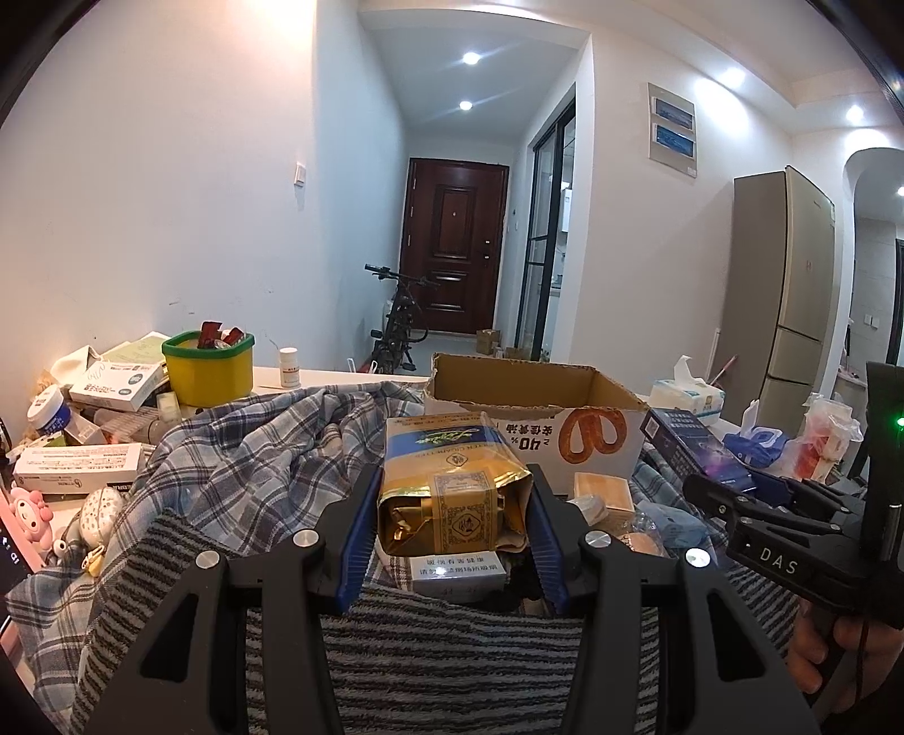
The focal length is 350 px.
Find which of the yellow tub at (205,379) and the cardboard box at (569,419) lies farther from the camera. the yellow tub
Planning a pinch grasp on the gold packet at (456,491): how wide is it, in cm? 5 centimeters
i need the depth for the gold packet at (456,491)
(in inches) 4 inches
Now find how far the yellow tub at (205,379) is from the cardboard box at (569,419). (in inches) 17 inches
